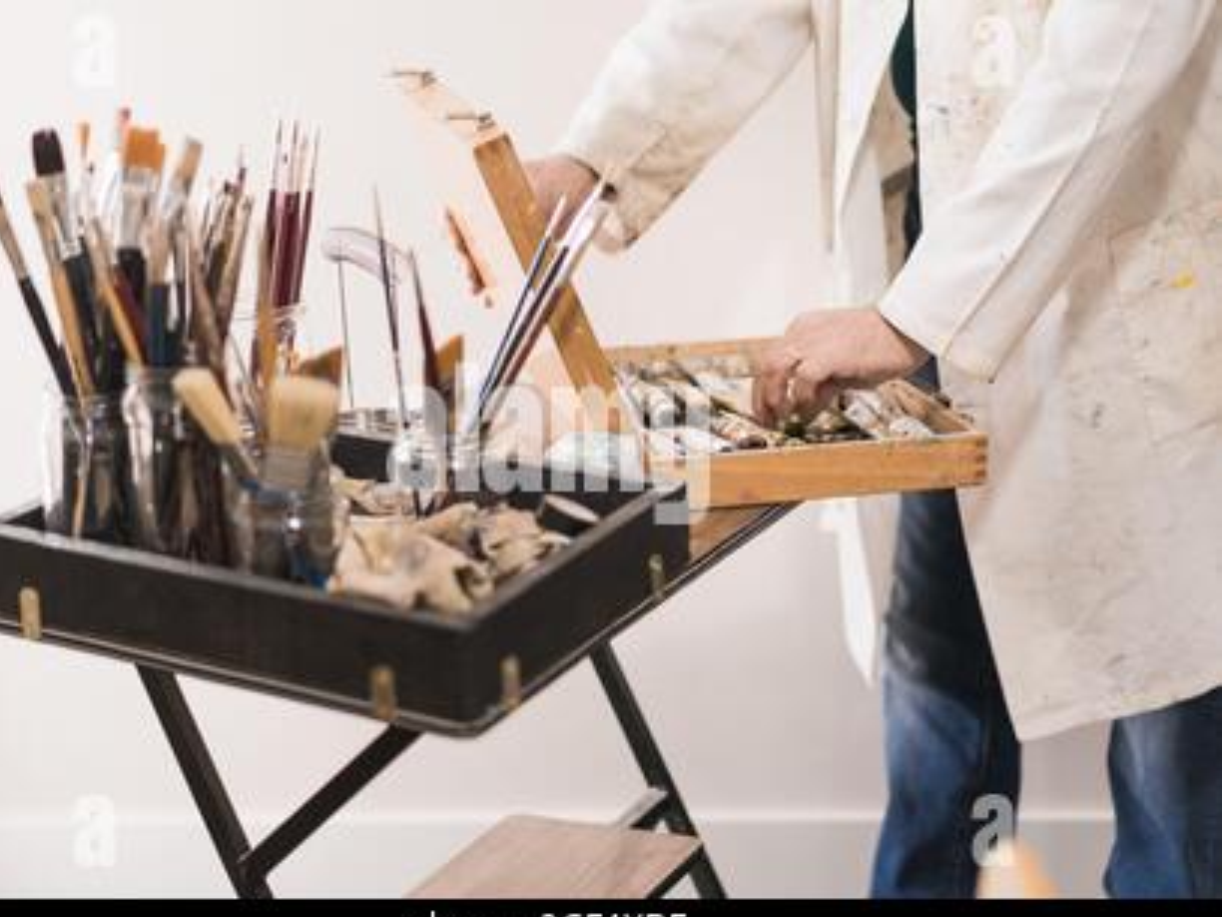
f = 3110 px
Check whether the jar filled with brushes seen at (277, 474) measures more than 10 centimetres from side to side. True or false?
False
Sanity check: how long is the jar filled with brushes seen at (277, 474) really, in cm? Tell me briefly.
I'd say 18 centimetres.
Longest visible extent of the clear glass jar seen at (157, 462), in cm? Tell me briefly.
I'd put the clear glass jar seen at (157, 462) at 14 centimetres.
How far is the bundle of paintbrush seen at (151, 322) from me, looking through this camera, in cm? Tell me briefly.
It's 241 centimetres away.
